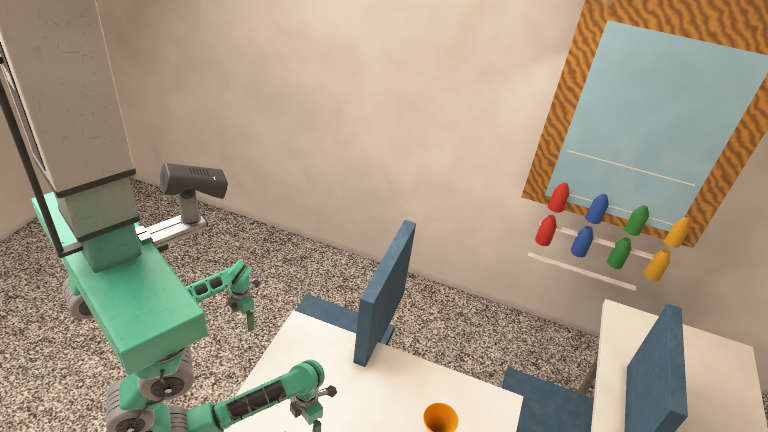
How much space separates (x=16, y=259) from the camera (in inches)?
131.61

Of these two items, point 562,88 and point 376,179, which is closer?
point 562,88

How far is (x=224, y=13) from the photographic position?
2.957 meters

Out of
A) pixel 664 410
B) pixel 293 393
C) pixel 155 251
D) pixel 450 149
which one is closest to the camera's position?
pixel 155 251

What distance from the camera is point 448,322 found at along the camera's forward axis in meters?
3.300

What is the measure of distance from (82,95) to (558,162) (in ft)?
6.682

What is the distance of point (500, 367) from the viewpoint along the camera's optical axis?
3.090m

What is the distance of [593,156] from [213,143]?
7.520ft

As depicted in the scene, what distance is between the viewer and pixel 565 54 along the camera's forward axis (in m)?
2.452

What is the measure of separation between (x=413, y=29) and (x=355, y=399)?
5.526ft

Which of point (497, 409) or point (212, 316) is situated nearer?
point (497, 409)

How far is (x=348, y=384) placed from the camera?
2.022m

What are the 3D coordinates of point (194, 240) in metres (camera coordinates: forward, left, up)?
(3.615, 1.229, -0.159)

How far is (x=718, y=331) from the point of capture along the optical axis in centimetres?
300.4

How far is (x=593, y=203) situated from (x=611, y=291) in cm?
76.6

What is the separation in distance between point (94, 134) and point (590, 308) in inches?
112.97

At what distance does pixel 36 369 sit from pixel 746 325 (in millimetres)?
3653

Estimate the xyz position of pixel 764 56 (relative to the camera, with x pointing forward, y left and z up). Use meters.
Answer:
(2.007, -1.370, 0.574)

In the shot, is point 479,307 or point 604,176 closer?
point 604,176

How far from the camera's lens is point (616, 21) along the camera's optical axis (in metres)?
2.114

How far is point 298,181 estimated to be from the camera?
347.3 cm

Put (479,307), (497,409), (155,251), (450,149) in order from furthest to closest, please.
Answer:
(479,307)
(450,149)
(497,409)
(155,251)

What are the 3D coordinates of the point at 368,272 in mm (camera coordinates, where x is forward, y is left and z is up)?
(3549, 99, -360)
